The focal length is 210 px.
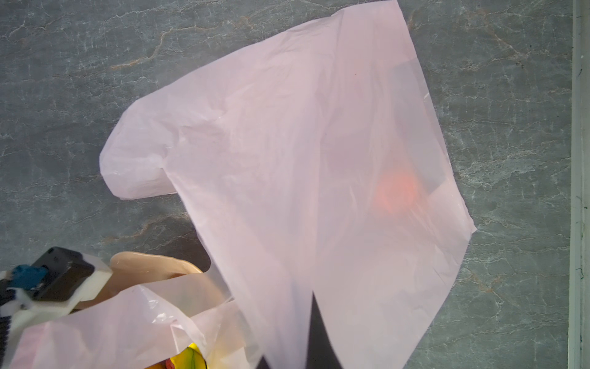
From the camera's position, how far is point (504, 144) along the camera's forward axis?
0.932 ft

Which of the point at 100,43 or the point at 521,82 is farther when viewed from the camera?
the point at 100,43

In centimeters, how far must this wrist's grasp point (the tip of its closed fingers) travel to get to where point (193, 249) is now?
27.0

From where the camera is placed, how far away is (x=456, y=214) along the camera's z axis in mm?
280

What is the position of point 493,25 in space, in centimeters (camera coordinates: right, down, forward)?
(28.5, -20.7, 29.6)

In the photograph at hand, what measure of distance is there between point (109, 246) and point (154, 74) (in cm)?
26.5

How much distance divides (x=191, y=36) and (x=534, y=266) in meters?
0.585

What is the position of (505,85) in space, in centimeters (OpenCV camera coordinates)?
(29.5, -12.4, 28.9)

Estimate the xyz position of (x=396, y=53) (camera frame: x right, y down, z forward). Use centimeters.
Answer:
(14.5, -16.9, 29.7)

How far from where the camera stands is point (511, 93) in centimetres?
28.8

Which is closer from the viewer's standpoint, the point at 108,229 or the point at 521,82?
the point at 521,82

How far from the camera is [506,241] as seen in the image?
276 mm

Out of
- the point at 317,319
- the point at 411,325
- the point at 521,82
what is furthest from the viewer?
the point at 521,82

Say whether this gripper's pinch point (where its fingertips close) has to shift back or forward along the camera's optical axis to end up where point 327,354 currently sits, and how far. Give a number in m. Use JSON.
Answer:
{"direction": "back", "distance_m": 0.035}

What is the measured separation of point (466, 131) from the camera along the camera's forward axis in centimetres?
28.9

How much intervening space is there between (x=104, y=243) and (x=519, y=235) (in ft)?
1.981

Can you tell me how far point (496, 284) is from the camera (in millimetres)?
274

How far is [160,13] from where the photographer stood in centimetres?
34.2

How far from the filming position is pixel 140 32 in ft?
1.125

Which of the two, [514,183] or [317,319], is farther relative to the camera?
[514,183]

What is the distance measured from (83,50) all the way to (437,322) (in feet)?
2.213

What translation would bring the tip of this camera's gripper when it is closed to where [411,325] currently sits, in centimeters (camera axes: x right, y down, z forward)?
(14.8, 12.4, 17.0)

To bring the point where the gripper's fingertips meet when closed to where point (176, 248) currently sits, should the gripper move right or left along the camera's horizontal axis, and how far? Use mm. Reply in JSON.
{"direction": "left", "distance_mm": 183}

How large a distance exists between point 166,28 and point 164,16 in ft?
0.066

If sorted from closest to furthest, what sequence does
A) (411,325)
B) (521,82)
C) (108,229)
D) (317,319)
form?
1. (317,319)
2. (411,325)
3. (521,82)
4. (108,229)

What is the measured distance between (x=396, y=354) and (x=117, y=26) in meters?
0.623

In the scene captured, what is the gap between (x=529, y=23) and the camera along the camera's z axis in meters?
0.292
